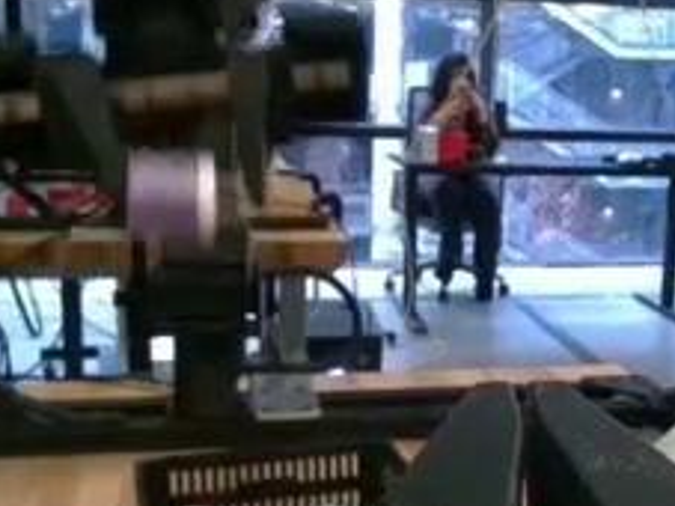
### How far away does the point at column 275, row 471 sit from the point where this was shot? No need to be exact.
0.6 metres

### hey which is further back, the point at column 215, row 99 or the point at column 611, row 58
the point at column 611, row 58

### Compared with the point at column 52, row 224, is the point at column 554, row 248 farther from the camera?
yes

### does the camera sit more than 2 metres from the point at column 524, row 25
yes

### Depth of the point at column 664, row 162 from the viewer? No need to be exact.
4.6 metres

